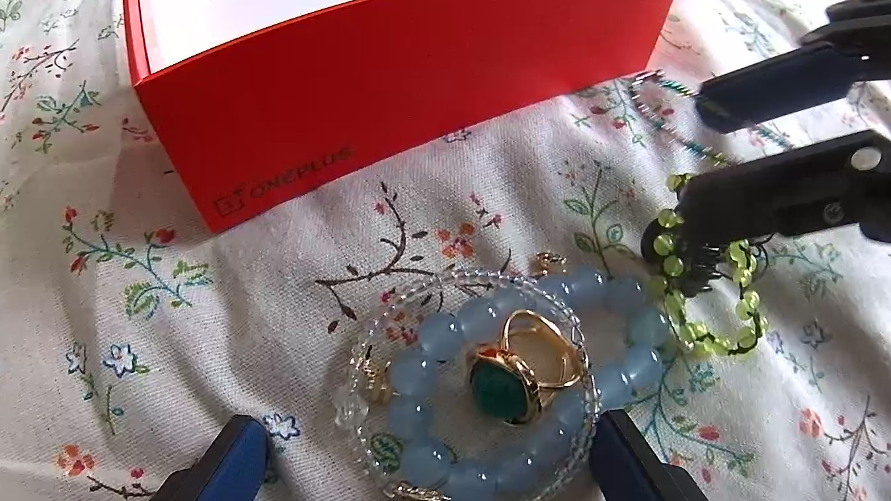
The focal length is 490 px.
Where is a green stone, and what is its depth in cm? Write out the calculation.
Position in the image: (498, 392)
Edge pixels: (469, 378), (526, 406)
Span in pixels = sqrt((526 - 469)^2 + (406 - 378)^2) = 64 px
Real span: about 1.5 cm
Distance from the camera = focal length * real span / span in pixels = 490 * 1.5 / 64 = 11.5 cm
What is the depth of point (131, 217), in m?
0.13
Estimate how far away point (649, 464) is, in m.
0.09
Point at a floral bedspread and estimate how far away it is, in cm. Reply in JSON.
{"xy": [86, 338], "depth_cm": 10.7}
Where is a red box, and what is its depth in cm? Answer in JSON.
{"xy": [259, 117], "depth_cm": 10.6}
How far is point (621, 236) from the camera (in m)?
0.14
